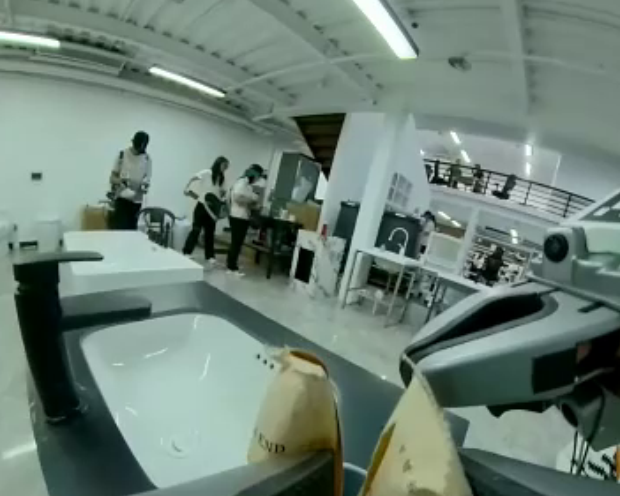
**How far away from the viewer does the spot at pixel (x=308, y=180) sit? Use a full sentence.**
Measured from the camera, the spot at pixel (x=308, y=180) is 16.7 feet away.

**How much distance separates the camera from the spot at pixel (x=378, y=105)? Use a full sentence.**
Seen from the camera, the spot at pixel (x=378, y=105) lies at a depth of 12.4 feet.

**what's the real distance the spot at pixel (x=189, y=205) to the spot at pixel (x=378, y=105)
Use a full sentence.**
The Euclidean distance from the spot at pixel (x=189, y=205) to the spot at pixel (x=378, y=105) measures 11.9 feet.

